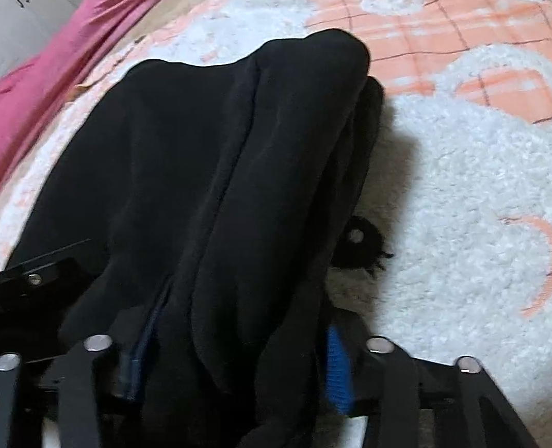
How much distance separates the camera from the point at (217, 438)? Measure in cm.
8 cm.
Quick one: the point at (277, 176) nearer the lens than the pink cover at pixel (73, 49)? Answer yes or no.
Yes.
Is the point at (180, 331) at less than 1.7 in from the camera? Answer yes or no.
No.
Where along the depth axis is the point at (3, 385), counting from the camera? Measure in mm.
48 mm.
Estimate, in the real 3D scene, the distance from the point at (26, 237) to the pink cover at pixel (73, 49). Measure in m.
0.72 m.
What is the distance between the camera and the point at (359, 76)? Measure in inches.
4 in.
